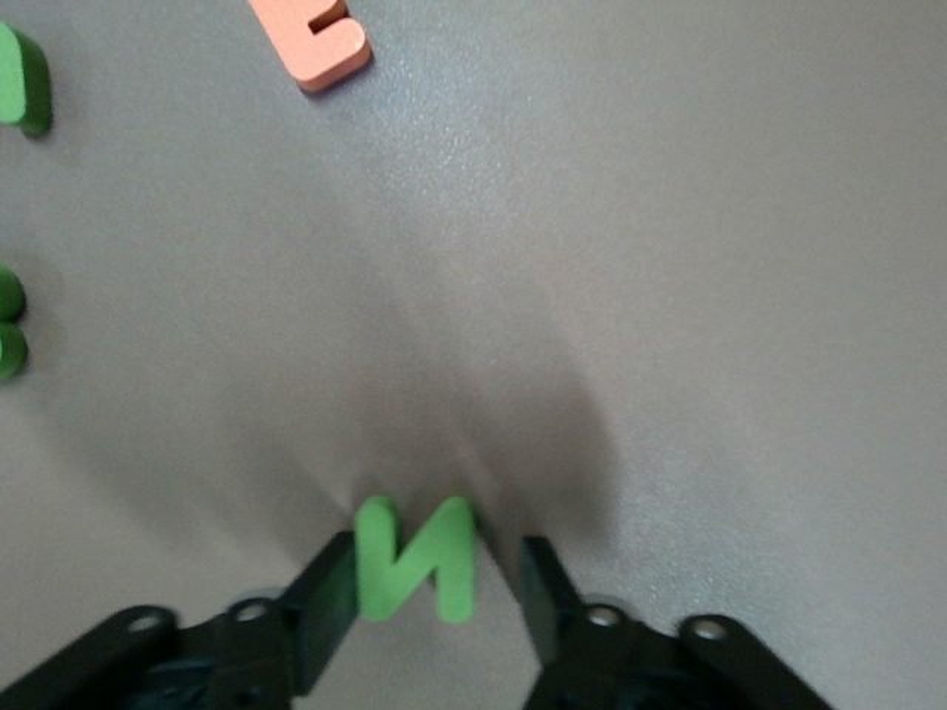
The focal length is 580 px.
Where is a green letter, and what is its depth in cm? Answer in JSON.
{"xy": [441, 548], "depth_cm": 14.4}
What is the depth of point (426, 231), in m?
0.14
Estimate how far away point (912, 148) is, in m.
0.14
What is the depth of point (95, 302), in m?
0.15
